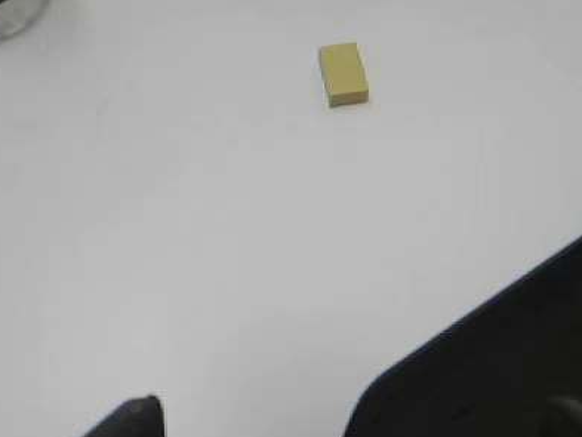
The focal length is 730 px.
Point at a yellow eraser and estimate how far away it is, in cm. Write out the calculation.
Pixel: (341, 65)
Edge pixels: (325, 78), (364, 69)
Span in pixels = sqrt((364 - 325)**2 + (78 - 69)**2) = 40 px
Physical span ~ 2.1 cm
Distance from the camera = focal length * physical span / span in pixels = 730 * 2.1 / 40 = 38.3 cm
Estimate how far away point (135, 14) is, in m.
0.405
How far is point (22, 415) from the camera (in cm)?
31.5
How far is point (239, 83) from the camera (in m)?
0.388
